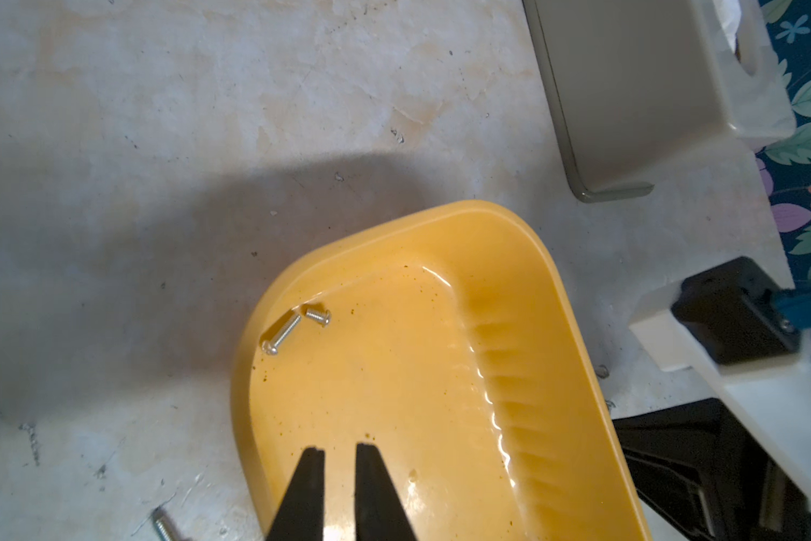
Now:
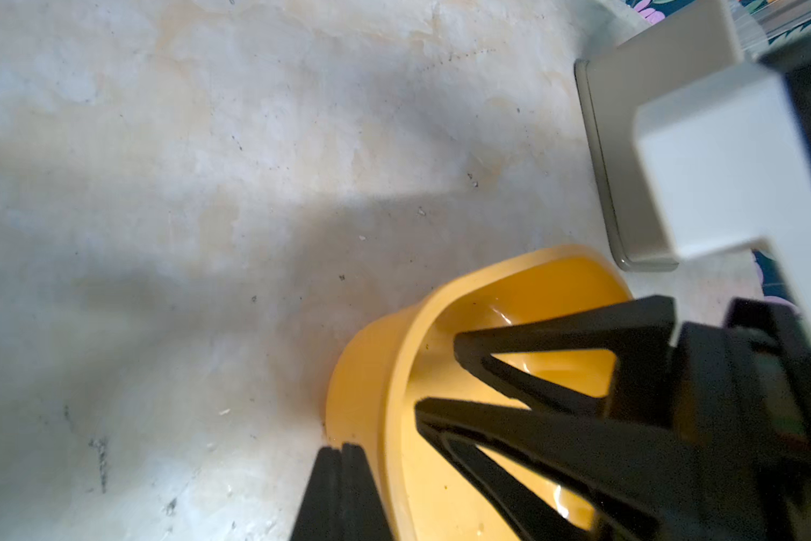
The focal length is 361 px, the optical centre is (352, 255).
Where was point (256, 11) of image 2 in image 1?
[138, 5]
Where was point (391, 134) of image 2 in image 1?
[299, 104]
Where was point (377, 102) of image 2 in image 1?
[281, 74]
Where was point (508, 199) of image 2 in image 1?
[440, 149]
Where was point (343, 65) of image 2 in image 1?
[240, 42]
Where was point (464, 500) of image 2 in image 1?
[396, 443]
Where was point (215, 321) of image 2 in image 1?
[126, 311]
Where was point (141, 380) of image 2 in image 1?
[60, 370]
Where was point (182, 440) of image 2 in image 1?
[105, 416]
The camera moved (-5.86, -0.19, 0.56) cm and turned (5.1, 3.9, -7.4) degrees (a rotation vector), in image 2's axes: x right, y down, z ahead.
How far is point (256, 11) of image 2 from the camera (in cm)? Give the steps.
Same point in image 1: (138, 5)
Lens distortion: small, but non-square pixels can throw off triangulation
Depth ≈ 18.3 cm
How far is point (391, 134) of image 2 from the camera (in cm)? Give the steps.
Same point in image 1: (299, 104)
Lens distortion: small, but non-square pixels can throw off triangulation
Depth ≈ 21.0 cm
